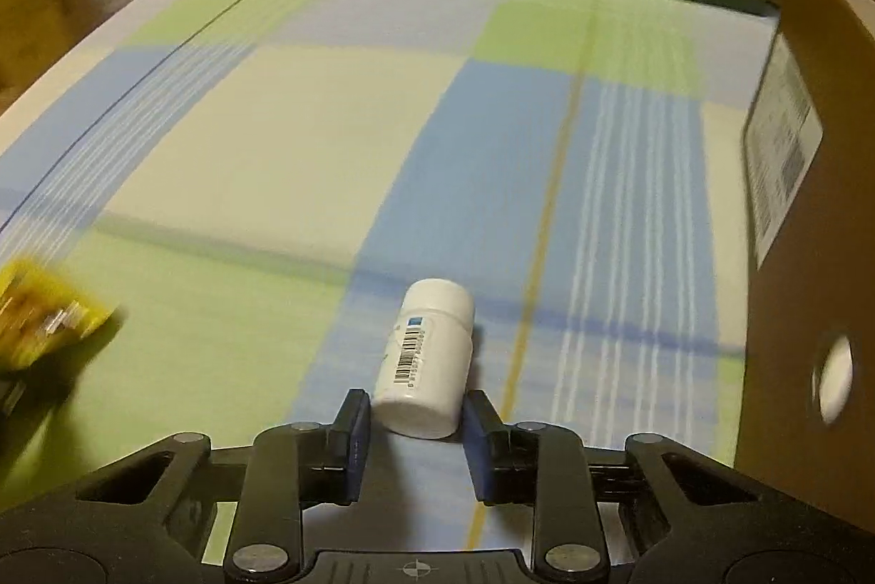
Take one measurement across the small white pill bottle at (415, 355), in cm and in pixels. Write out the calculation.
Physical size ≈ 2.3 cm
Opposite edges: (385, 349), (468, 366)
Size in pixels = √((468 − 385)² + (366 − 349)²) = 85 px
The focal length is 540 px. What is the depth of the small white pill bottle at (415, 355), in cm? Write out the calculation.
Distance = focal length × physical size / size in pixels = 540 × 2.3 / 85 = 14.6 cm
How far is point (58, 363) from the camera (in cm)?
18.5
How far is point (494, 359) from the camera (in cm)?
18.3
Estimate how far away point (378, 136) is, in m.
0.26
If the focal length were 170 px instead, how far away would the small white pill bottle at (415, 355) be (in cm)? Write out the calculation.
Distance = focal length × physical size / size in pixels = 170 × 2.3 / 85 = 4.6 cm
